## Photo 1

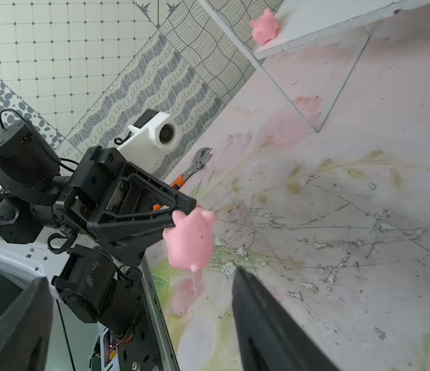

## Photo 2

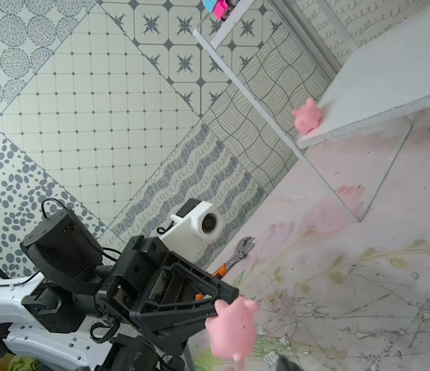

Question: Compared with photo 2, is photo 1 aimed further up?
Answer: no

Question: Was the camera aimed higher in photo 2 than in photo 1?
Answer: yes

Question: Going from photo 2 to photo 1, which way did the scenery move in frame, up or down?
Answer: up

